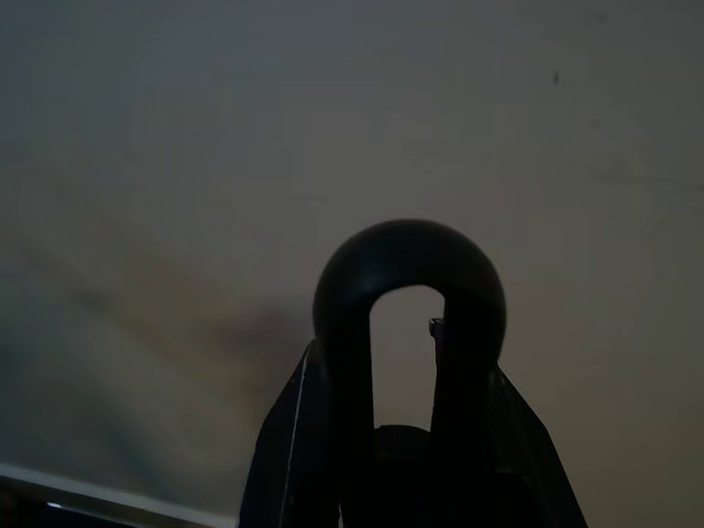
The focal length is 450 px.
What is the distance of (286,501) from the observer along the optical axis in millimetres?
64

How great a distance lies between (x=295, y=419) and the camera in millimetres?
73

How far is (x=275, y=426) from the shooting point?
74 mm

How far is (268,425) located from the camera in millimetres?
76

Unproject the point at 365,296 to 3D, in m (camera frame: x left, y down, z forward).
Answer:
(-0.002, 0.006, 0.065)

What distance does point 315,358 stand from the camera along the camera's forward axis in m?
0.084

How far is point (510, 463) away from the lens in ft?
0.222

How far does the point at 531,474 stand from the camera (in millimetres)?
67

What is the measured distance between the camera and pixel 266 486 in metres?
0.066

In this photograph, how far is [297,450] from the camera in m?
0.069
